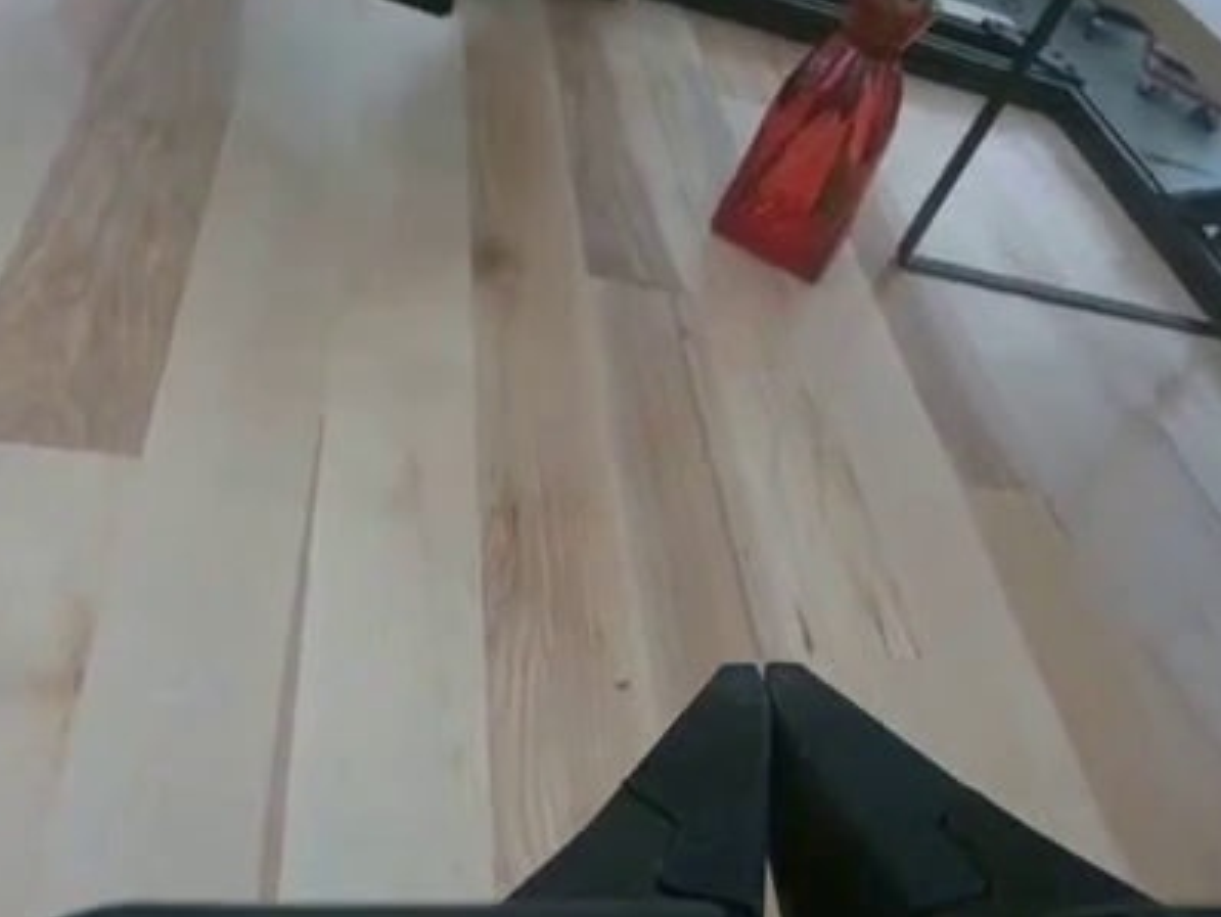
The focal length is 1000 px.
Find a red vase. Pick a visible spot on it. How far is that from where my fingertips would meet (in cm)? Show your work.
Where the fingertips would meet: pixel (763, 698), depth ≈ 10.9 cm
Red vase: pixel (796, 191), depth ≈ 40.2 cm
Ahead = object depth − fingertip depth = 40.2 − 10.9 = 29.3 cm
Right of the fingertips ≈ 4.2 cm
Down from the fingertips ≈ -15.5 cm
Straight-line distance = √(ahead² + right² + down²) = √(29.3² + 4.2² + (-15.5)²) = 33.4 cm
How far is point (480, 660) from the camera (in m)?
0.247
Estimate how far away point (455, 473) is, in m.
0.285
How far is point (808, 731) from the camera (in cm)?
8.6
